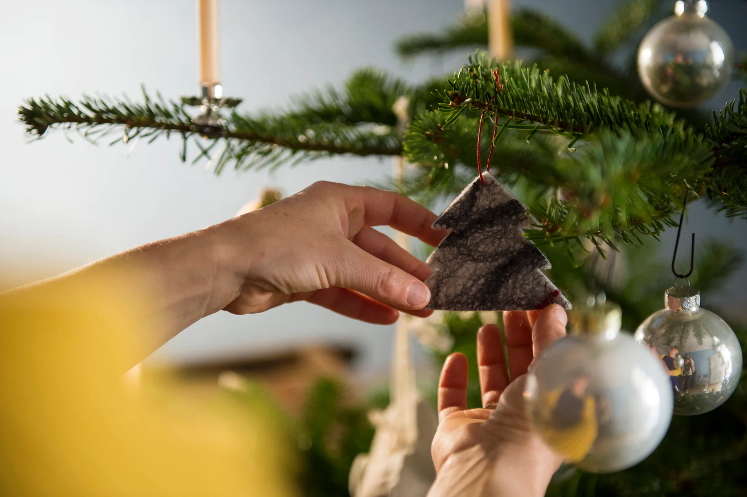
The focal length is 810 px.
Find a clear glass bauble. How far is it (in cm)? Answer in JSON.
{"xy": [599, 398], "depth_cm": 34.6}
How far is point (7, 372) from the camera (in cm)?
40.6
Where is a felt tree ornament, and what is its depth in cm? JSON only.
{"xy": [489, 256], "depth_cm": 49.7}
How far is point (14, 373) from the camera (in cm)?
40.6
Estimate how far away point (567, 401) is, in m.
0.348
